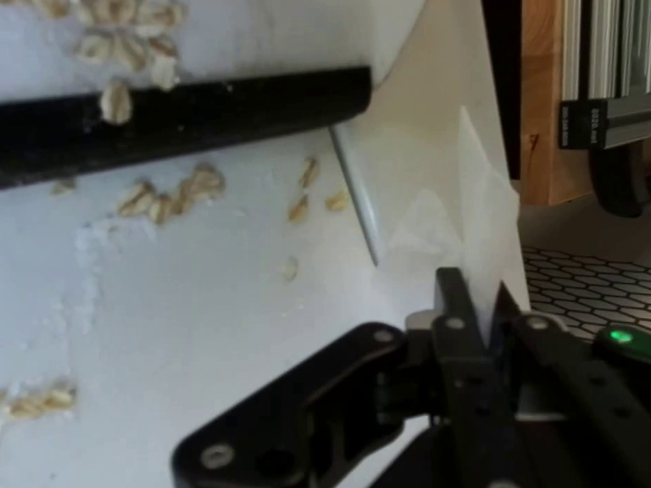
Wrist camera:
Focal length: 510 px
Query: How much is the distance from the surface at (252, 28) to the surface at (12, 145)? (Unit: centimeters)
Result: 6.4 centimeters
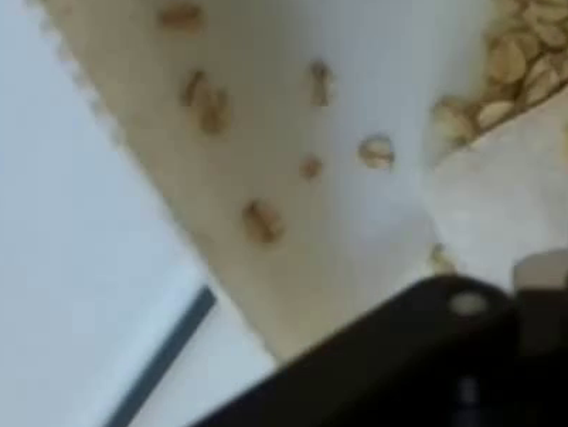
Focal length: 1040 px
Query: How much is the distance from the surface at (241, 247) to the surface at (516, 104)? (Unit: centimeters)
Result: 6.0 centimeters
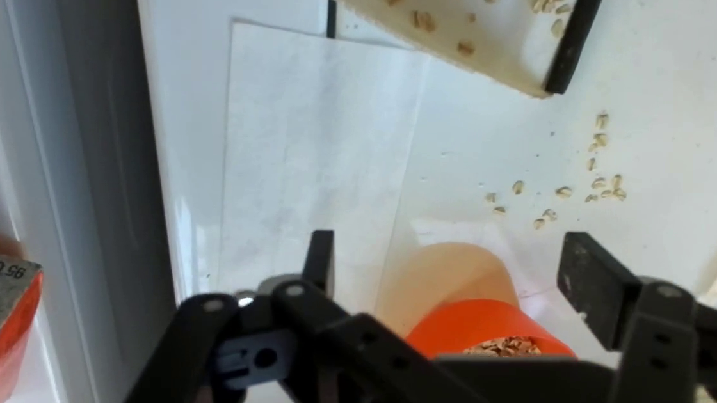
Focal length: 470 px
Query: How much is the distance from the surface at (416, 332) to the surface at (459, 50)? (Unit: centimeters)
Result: 17.4 centimeters
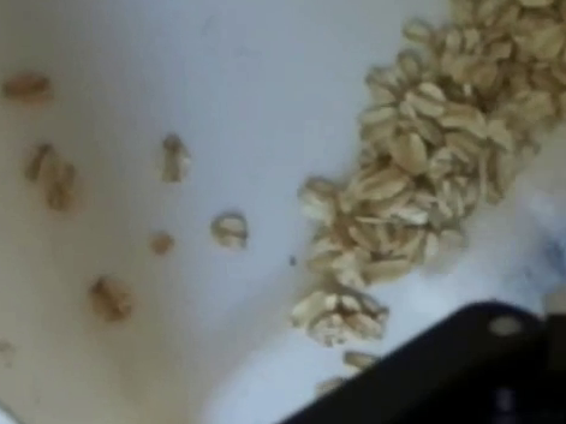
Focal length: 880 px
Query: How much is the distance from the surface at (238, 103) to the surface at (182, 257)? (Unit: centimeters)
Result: 3.2 centimeters
